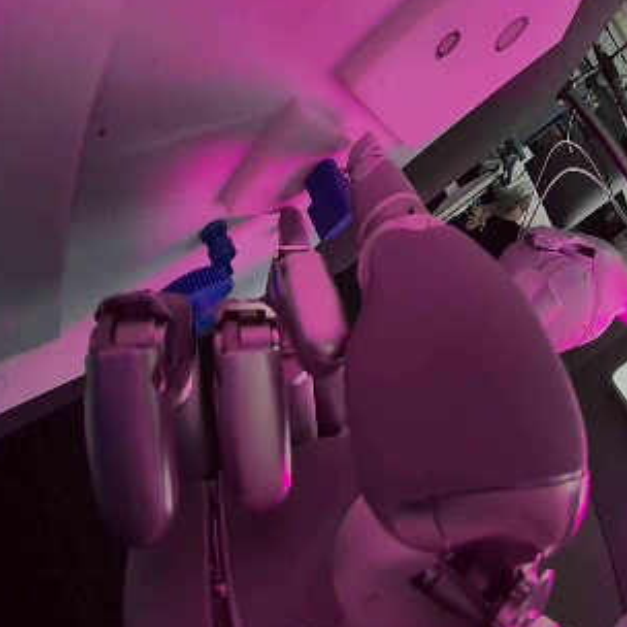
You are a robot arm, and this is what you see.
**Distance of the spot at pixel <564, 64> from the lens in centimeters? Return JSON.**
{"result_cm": 18.3}

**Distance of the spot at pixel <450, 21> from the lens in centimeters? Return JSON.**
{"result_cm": 6.9}

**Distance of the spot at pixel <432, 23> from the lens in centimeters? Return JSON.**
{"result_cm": 6.7}

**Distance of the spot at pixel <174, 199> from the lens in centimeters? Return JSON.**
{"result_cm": 9.6}

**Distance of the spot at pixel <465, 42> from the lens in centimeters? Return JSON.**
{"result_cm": 8.2}

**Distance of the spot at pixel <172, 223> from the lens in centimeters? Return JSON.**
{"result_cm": 10.9}

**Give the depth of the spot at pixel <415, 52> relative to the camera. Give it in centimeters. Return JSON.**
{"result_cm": 7.9}

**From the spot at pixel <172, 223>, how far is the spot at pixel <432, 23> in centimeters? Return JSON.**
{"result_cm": 11.8}

